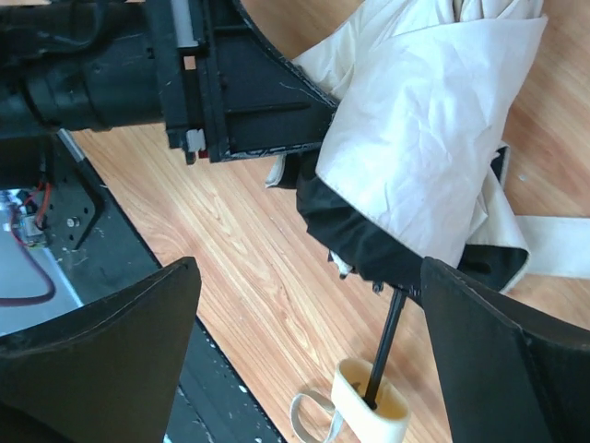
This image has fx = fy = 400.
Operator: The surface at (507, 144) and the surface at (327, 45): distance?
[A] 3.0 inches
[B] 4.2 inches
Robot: B
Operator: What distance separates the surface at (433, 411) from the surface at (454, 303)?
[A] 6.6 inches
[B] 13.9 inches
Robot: A
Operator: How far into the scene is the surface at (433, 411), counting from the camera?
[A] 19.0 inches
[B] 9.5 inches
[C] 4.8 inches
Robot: B
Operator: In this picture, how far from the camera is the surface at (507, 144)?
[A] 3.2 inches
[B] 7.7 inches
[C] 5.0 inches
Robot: B
